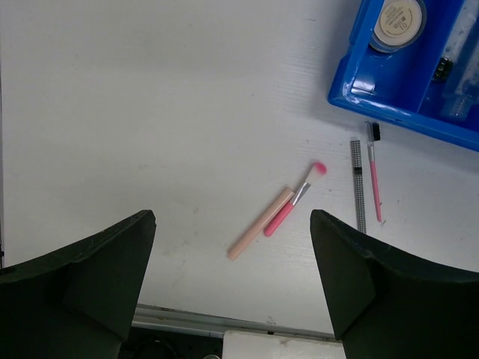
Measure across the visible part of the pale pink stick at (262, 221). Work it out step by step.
Real span ≈ 13.0 cm
Opposite edges: (229, 258), (291, 190)
Span in pixels = √((291 − 229)² + (258 − 190)²) = 92 px
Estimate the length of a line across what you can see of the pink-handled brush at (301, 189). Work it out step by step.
Real span ≈ 12.1 cm
Opposite edges: (264, 232), (323, 164)
Span in pixels = √((323 − 264)² + (232 − 164)²) = 90 px
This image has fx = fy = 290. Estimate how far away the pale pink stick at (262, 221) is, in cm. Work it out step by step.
Distance from the camera = focal length × real span / span in pixels = 290 × 13.0 / 92 = 41.0 cm
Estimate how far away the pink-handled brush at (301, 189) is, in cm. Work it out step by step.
Distance from the camera = focal length × real span / span in pixels = 290 × 12.1 / 90 = 39.0 cm
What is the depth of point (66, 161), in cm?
40.6
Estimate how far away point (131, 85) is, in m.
0.382
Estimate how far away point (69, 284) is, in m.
0.077
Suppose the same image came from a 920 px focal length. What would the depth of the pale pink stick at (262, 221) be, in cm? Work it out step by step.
Distance from the camera = focal length × real span / span in pixels = 920 × 13.0 / 92 = 130.0 cm
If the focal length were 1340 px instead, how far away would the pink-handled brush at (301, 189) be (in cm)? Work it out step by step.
Distance from the camera = focal length × real span / span in pixels = 1340 × 12.1 / 90 = 180.2 cm
